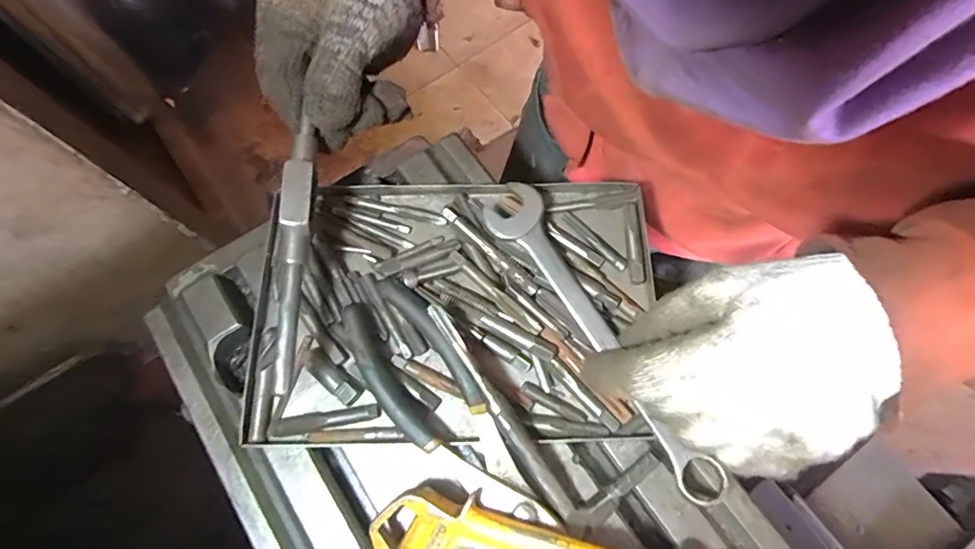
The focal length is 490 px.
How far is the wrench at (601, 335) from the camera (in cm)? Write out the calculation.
Edge pixels: (507, 186), (727, 485)
Actual size across the line of sight ≈ 22.2 cm
Size in the image = sqrt((727 - 507)^2 + (485 - 186)^2) = 371 px
Depth = focal length * actual size / size in the image = 490 * 22.2 / 371 = 29.3 cm
